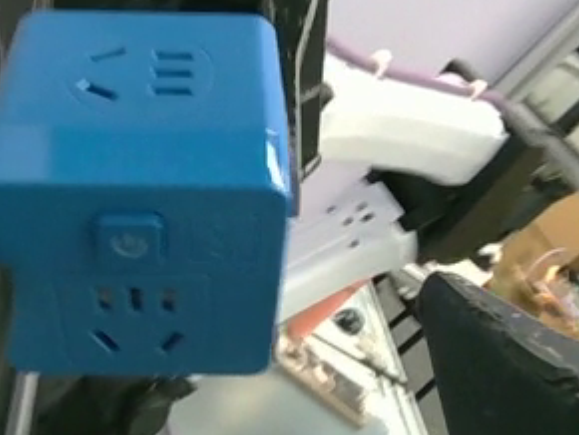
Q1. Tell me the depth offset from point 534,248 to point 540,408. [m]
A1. Approximately -3.772 m.

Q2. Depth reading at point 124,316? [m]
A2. Approximately 0.156 m.

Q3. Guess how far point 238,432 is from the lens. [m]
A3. Approximately 0.806 m.

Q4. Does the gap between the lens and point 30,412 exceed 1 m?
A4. No.

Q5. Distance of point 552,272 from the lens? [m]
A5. Approximately 3.808 m.

